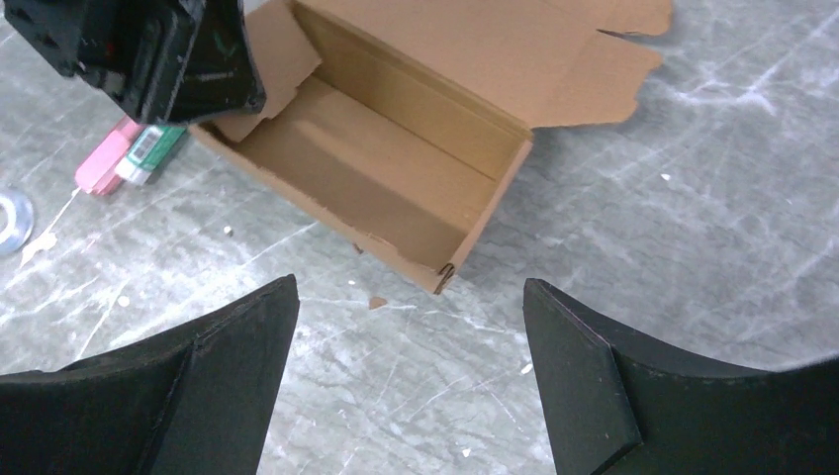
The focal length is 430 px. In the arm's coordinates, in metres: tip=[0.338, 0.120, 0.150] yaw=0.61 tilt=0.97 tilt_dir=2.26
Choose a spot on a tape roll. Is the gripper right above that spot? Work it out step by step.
Tape roll: at (16, 205)
Where the gripper would land: (432, 285)
Error right in the image ≈ -0.322 m
Error up in the image ≈ 0.057 m
Image right, in the arm's axes = (cos(yaw), sin(yaw)) = (cos(0.61), sin(0.61)) = (0.820, 0.573)
Image up, in the arm's axes = (-sin(yaw), cos(yaw)) = (-0.573, 0.820)
Move = error right * image right + error up * image up = -0.322 * (0.820, 0.573) + 0.057 * (-0.573, 0.820) = (-0.297, -0.138) m
New position = tip + move = (0.338, 0.120) + (-0.297, -0.138) = (0.041, -0.018) m
Distance to move = sqrt((-0.297)^2 + (-0.138)^2) = 0.327 m
Lined up (within 0.02 m)? 0.327 >= 0.02, so no
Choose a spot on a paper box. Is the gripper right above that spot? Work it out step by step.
Paper box: at (415, 84)
Where the gripper would land: (432, 285)
Error right in the image ≈ -0.015 m
Error up in the image ≈ 0.124 m
Image right, in the arm's axes = (cos(yaw), sin(yaw)) = (cos(0.61), sin(0.61)) = (0.820, 0.573)
Image up, in the arm's axes = (-sin(yaw), cos(yaw)) = (-0.573, 0.820)
Move = error right * image right + error up * image up = -0.015 * (0.820, 0.573) + 0.124 * (-0.573, 0.820) = (-0.083, 0.093) m
New position = tip + move = (0.338, 0.120) + (-0.083, 0.093) = (0.255, 0.213) m
Distance to move = sqrt((-0.083)^2 + 0.093^2) = 0.125 m
Lined up (within 0.02 m)? 0.125 >= 0.02, so no
